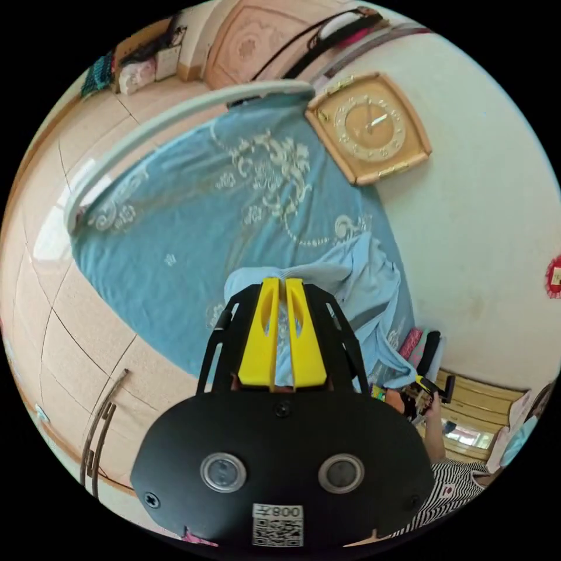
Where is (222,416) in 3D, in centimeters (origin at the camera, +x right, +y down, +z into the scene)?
(-2.1, 4.5, 4.4)

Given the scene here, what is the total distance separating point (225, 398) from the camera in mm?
49

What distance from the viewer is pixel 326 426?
4.2 cm

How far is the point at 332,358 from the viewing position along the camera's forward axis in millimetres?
69

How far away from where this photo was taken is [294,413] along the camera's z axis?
4.6cm

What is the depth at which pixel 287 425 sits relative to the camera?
42 millimetres

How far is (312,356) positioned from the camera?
0.071m

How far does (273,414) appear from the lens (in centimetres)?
4.6

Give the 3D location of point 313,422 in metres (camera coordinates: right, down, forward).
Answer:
(0.010, 0.046, 0.043)

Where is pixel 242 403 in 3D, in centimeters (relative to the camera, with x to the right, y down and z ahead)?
(-1.4, 4.1, 4.8)

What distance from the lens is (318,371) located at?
0.212ft

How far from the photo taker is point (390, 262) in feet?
2.153
